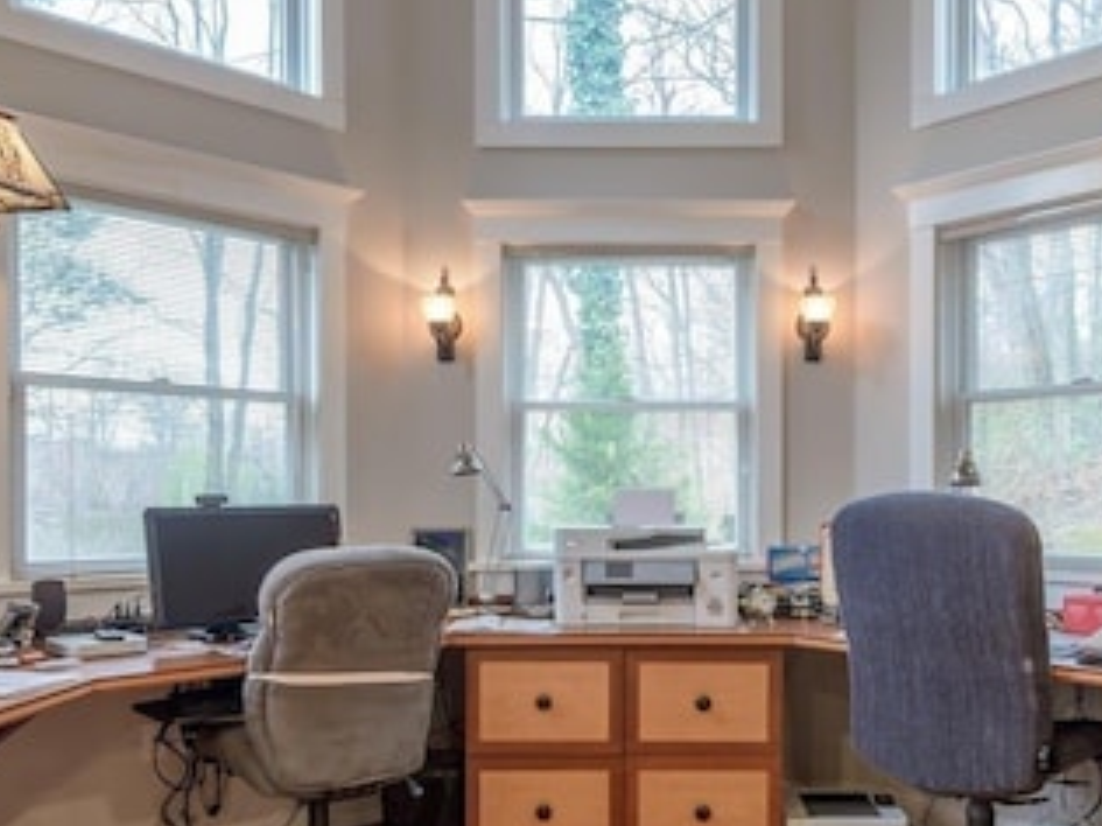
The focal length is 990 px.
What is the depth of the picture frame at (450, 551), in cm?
340.9
